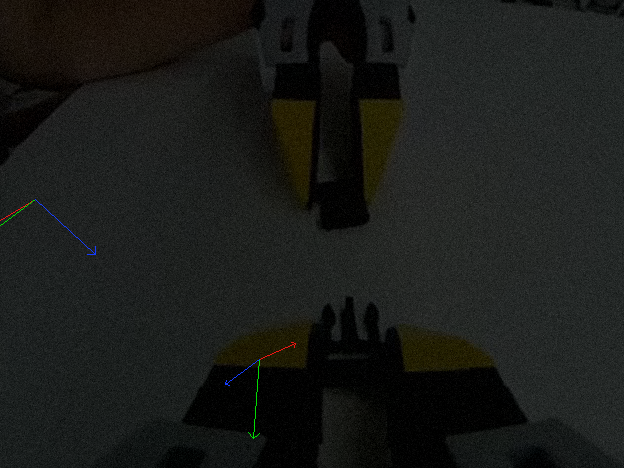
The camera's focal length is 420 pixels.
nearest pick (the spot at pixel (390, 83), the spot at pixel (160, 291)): The spot at pixel (160, 291).
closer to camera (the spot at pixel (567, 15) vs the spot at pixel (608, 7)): The spot at pixel (567, 15).
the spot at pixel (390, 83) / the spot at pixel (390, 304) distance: 10.6 centimeters.
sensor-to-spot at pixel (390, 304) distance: 14.6 centimeters.
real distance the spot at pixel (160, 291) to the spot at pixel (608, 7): 333.2 centimeters.
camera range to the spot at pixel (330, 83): 28.9 centimeters.
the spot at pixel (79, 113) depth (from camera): 27.8 centimeters.
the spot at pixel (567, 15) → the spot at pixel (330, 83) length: 49.0 centimeters.
